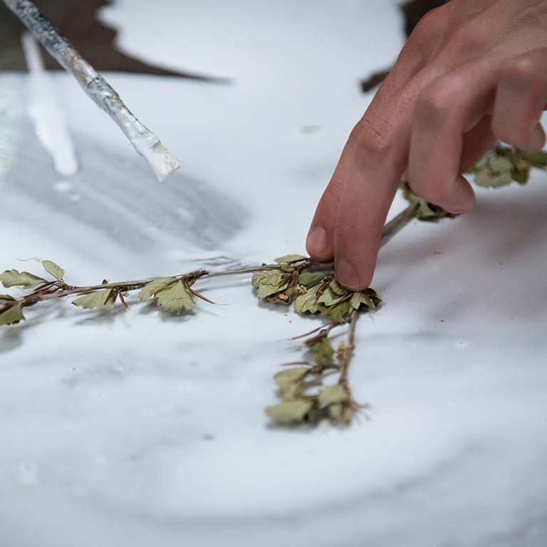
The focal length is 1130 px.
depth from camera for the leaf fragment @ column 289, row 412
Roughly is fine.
Depth: 42 centimeters.

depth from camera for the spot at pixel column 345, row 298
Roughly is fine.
Depth: 47 centimeters.

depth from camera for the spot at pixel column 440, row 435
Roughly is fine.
Depth: 42 centimeters.

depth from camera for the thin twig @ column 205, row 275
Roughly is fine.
Depth: 49 centimeters.

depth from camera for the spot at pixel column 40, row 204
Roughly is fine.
Depth: 54 centimeters.

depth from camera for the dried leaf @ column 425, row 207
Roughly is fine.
Depth: 53 centimeters.

